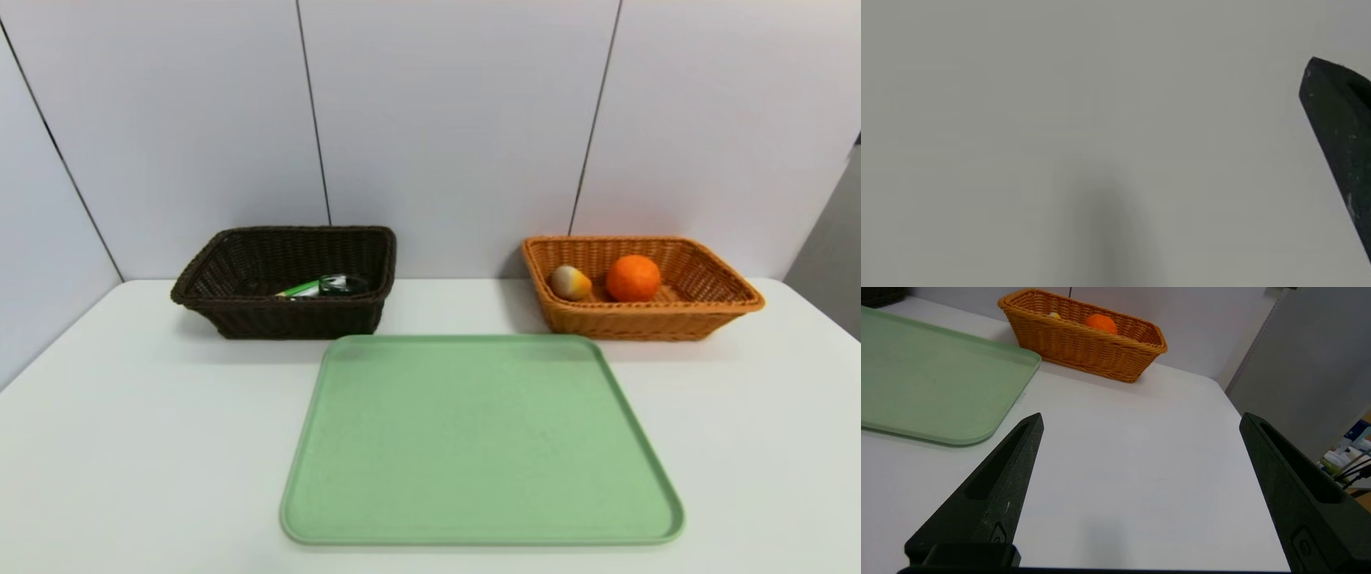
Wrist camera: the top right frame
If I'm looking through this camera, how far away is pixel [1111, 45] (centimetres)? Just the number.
22.6

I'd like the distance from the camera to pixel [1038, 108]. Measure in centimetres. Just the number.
20.8

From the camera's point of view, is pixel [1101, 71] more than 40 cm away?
no

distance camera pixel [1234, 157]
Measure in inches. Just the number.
8.0

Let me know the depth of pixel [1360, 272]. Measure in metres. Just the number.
0.184

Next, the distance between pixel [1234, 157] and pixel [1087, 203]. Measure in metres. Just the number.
0.049

